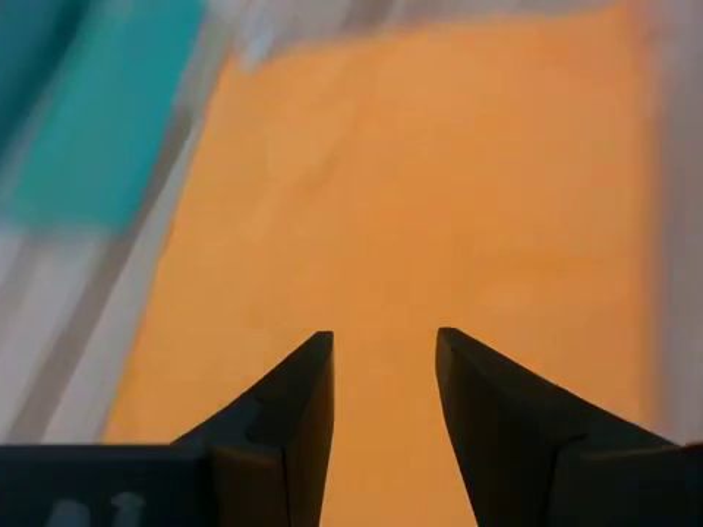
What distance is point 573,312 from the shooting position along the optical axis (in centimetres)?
22.6

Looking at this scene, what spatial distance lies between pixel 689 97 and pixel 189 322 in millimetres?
309

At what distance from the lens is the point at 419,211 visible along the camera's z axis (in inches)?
10.74

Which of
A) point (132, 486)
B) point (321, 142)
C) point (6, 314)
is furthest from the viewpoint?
point (6, 314)

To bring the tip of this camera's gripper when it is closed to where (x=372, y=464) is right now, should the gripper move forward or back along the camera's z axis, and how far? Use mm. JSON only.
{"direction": "forward", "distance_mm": 124}

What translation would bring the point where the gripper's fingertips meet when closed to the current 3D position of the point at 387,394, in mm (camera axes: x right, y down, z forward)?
(11, 47, 134)

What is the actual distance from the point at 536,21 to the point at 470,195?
0.407 feet

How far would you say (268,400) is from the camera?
7.0 centimetres

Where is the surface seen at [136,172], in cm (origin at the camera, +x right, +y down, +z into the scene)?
(-16.6, -7.1, 36.1)

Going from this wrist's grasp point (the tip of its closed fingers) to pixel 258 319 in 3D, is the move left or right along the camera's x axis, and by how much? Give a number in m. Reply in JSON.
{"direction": "left", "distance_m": 0.063}

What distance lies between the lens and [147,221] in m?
0.354

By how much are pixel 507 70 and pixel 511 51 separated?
0.048 ft

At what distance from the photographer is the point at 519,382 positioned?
0.252 feet

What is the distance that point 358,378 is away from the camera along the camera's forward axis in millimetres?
251

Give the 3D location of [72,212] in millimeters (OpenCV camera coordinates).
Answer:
(-197, -36, 329)

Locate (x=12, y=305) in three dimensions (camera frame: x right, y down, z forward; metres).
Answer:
(-0.278, 0.034, 0.377)

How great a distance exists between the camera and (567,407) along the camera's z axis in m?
0.068

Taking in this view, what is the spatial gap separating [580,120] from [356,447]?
0.210 m

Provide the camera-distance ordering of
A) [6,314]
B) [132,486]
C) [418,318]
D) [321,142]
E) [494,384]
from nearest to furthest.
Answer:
[132,486], [494,384], [418,318], [321,142], [6,314]

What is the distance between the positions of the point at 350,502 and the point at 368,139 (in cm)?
21.1

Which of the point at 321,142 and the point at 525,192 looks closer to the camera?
the point at 525,192

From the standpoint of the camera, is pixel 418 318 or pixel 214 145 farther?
pixel 214 145

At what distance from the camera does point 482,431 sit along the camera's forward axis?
79 millimetres

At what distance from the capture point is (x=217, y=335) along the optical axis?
0.958 feet

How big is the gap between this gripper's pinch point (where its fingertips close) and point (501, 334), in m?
0.142

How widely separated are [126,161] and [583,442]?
0.367m

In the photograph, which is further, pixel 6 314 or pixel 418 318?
pixel 6 314
